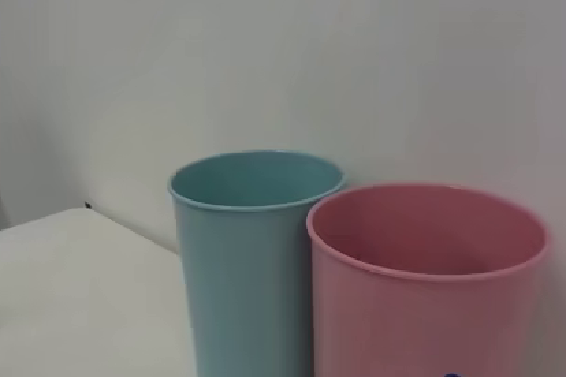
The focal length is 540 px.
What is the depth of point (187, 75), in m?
0.69
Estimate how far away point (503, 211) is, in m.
0.41
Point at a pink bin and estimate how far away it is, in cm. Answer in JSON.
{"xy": [425, 343], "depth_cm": 34.0}
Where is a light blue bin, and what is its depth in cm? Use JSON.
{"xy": [257, 275], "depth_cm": 45.5}
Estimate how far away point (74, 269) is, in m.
0.84
